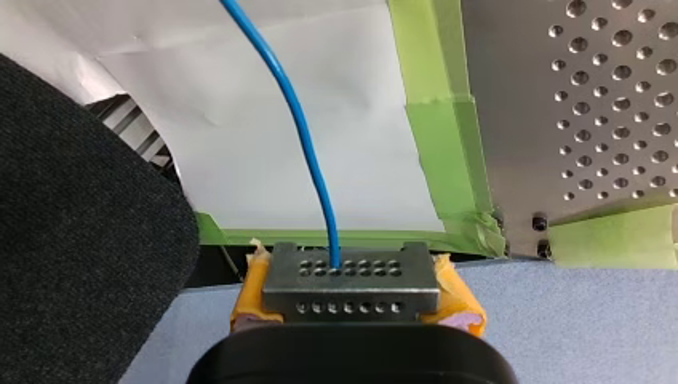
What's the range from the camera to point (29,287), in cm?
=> I'd say 37.2 centimetres.
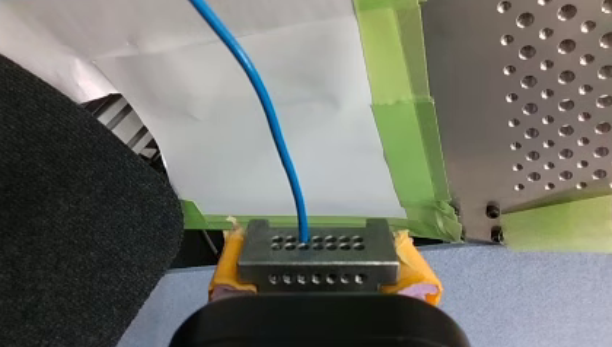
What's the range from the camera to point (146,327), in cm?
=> I'd say 54.7 centimetres.
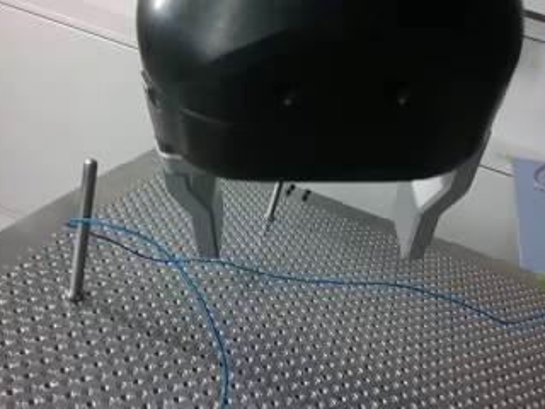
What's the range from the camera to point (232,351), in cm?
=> I'd say 52.0 centimetres.
